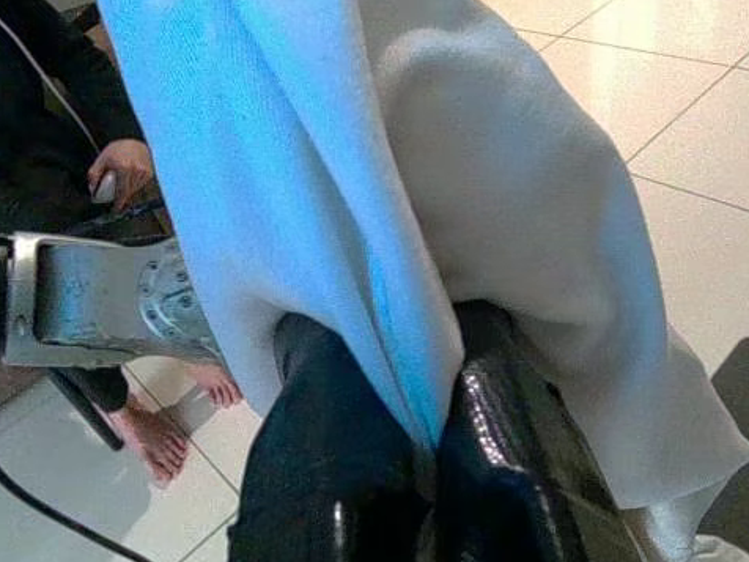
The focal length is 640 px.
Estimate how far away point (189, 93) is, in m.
0.075
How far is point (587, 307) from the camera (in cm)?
8.6
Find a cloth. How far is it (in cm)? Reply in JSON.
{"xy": [373, 158], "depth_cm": 6.0}
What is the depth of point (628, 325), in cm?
9.1
